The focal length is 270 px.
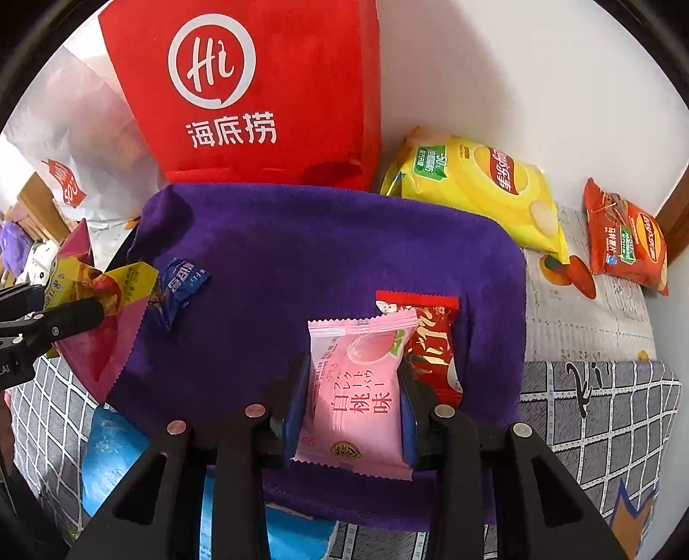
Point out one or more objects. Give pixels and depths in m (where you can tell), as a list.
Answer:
- small blue candy packet [183,280]: 0.181 m
- orange-red chip bag [624,245]
- red packet [435,340]: 0.143 m
- red Hi bag [254,90]: 0.135 m
- yellow chip bag [478,189]: 0.191 m
- pink peach snack packet [357,387]: 0.092 m

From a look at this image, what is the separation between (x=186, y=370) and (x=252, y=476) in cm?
14.1

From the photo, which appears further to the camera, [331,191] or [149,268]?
[331,191]

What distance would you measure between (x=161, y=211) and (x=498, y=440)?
301 millimetres

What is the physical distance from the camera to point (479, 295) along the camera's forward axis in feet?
0.545

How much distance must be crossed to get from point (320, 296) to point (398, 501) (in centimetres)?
13.9

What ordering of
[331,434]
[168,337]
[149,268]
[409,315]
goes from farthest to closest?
[168,337] → [149,268] → [409,315] → [331,434]

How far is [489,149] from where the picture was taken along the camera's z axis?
0.696ft

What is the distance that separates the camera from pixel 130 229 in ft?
0.814

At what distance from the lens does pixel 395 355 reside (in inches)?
3.96

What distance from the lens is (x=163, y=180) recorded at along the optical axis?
0.244m

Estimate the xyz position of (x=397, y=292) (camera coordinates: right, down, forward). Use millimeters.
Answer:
(31, 0, 172)

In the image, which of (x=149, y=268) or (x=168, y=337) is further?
(x=168, y=337)

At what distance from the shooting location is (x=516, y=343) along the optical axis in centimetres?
13.5

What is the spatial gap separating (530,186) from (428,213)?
0.403ft

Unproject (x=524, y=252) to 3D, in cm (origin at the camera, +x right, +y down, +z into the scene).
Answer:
(16.4, -3.7, 20.8)

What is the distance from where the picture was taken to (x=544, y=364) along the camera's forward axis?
147mm

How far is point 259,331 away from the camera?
0.564ft
